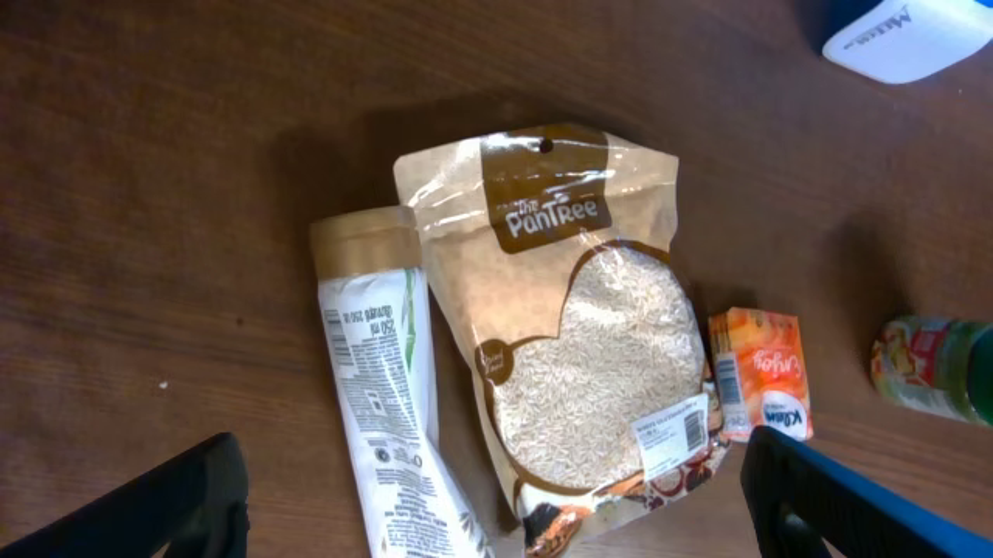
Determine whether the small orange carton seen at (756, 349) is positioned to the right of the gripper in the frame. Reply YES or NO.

YES.

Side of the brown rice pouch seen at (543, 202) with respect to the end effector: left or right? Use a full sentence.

With the gripper as reference, the brown rice pouch seen at (543, 202) sits to the right.

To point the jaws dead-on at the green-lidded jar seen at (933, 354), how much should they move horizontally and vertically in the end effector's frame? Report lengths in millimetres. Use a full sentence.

The in-plane displacement from the gripper axis to the green-lidded jar seen at (933, 354) amounts to 285mm to the right and 114mm down.

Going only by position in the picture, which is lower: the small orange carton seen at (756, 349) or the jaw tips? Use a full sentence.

In the picture, the jaw tips appear lower than the small orange carton seen at (756, 349).

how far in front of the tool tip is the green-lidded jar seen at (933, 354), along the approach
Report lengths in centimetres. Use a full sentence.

The along-axis distance from the fingertips to the green-lidded jar seen at (933, 354) works out to 20.1cm.

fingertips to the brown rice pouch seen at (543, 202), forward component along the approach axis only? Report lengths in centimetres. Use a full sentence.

The approach-axis offset between the TCP and the brown rice pouch seen at (543, 202) is 19.2cm.

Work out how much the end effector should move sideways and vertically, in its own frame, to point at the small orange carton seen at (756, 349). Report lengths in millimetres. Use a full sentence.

Aligning the claw with the small orange carton seen at (756, 349) in gripper coordinates takes 153mm to the right and 94mm down.

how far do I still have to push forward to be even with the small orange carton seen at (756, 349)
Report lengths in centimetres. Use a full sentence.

Ignoring sideways offset, the small orange carton seen at (756, 349) is ahead of the fingertips along the gripper's pointing direction by 17.7cm.

